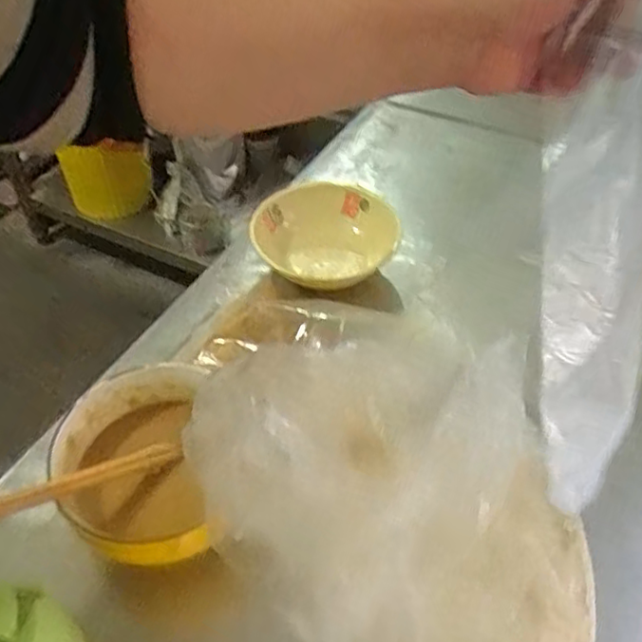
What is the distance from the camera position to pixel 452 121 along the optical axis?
3.089 feet

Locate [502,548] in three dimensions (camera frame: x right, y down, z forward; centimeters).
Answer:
(12.6, 15.8, 45.1)

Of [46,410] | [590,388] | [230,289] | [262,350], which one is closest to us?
[262,350]

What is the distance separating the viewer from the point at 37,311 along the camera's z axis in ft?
5.944

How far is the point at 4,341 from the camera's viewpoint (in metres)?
1.744

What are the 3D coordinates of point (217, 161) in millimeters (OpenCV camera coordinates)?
(-269, -416, 1686)

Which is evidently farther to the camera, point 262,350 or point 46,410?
point 46,410

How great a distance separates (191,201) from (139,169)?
0.496 feet

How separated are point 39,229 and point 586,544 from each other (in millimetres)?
1838

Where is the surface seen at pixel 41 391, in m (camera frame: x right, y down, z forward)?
(-0.703, 0.178, 1.631)

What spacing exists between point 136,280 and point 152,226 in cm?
23.5

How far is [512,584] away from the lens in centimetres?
44.3

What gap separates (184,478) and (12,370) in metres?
1.357

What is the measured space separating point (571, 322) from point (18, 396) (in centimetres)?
153.0

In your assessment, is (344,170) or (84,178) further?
(84,178)

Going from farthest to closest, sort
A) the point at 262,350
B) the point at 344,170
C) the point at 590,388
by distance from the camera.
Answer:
the point at 344,170 > the point at 590,388 > the point at 262,350

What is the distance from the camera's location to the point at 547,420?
16.60 inches

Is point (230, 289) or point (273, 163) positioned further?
point (273, 163)

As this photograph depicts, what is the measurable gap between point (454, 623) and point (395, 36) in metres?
0.364

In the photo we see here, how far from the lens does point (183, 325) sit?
2.175ft

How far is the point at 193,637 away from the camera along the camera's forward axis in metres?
0.459

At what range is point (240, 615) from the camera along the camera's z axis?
463mm

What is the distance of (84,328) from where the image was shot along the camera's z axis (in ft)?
5.793
